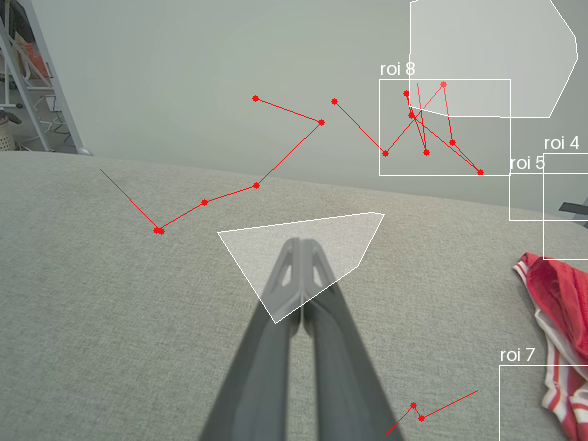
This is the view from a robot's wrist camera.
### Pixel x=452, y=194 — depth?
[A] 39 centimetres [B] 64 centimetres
B

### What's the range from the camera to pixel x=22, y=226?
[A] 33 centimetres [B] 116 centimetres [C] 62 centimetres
A

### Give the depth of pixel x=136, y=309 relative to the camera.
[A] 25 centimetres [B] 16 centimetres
A

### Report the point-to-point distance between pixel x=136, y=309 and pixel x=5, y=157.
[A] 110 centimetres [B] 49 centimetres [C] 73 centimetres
B

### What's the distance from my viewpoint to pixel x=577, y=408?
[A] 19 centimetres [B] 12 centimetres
A

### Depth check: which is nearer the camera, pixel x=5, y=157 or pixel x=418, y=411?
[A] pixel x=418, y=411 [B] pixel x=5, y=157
A

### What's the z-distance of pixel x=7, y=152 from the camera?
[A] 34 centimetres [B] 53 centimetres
B

